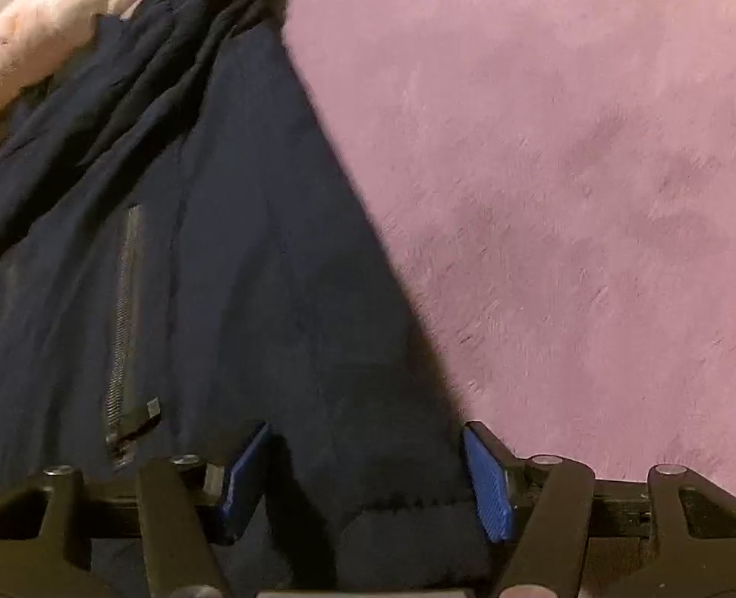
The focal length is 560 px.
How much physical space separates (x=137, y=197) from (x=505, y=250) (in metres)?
0.23

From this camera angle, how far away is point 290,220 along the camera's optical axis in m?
0.20

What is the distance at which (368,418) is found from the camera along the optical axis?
13.2 cm

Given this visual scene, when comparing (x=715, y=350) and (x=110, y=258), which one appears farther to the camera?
(x=110, y=258)

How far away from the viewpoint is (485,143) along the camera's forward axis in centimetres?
19.1

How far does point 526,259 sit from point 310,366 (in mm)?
70

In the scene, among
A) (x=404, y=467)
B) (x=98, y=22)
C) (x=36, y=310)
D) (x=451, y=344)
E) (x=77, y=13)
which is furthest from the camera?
(x=77, y=13)

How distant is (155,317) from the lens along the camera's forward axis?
0.23 metres

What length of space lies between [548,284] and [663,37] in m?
0.11

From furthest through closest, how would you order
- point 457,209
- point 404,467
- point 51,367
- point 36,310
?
point 36,310 > point 51,367 > point 457,209 > point 404,467

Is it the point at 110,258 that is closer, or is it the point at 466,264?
the point at 466,264

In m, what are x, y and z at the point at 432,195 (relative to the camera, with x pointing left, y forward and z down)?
(-0.022, 0.192, -0.036)

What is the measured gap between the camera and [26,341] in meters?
0.29

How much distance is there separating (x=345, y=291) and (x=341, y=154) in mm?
79

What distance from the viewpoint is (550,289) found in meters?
0.15

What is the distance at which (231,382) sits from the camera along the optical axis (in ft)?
0.56

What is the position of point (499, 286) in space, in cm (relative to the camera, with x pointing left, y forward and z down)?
(-3.8, 16.2, -0.4)

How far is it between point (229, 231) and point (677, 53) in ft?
0.61

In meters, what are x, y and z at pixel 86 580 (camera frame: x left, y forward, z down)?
(0.034, 0.055, 0.034)

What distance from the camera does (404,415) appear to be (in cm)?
13.1

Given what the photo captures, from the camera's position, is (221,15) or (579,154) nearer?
(579,154)

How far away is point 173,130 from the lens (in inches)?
13.01

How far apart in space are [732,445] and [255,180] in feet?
0.65
